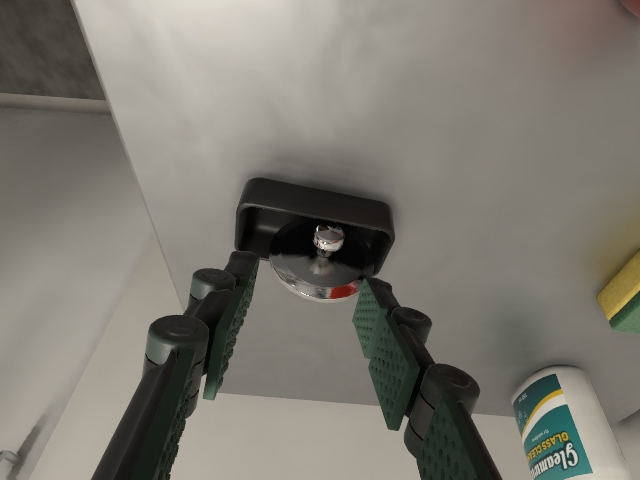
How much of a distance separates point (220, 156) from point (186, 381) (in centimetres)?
17.8

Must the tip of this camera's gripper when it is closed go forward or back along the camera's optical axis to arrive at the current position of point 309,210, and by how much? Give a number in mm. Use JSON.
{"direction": "forward", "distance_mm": 68}

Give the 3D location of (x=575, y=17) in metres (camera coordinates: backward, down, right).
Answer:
(-0.178, -0.101, 0.116)

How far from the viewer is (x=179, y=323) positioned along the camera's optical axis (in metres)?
0.107

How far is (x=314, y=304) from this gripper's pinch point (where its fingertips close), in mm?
185

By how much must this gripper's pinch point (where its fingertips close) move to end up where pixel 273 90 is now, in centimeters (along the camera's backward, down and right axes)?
(-4.4, -11.0, -2.0)

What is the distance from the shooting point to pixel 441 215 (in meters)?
0.267

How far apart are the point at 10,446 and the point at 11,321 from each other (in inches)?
8.99

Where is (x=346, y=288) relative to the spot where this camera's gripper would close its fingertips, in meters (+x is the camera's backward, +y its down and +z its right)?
(-0.063, 0.000, 0.021)

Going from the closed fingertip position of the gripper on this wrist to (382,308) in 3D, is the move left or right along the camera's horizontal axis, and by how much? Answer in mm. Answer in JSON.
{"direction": "right", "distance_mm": 30}

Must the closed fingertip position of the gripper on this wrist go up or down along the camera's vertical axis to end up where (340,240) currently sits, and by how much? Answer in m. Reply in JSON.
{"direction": "up", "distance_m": 0.029}

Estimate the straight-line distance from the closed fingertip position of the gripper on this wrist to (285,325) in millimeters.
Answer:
219

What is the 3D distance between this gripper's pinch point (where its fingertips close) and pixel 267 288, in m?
0.175

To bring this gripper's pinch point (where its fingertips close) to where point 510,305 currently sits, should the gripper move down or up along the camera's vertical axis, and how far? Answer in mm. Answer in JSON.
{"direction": "down", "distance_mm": 27}

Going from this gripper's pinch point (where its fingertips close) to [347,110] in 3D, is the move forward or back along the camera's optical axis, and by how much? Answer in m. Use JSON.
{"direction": "forward", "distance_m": 0.049}

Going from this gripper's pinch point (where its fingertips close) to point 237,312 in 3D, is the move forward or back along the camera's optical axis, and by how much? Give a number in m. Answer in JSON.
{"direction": "back", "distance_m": 0.038}

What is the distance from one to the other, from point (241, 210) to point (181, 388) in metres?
0.159

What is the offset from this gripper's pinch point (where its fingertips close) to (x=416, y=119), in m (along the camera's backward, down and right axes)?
(-0.050, -0.096, 0.059)

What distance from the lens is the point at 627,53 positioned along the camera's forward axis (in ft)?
0.614

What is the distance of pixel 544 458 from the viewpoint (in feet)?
1.217
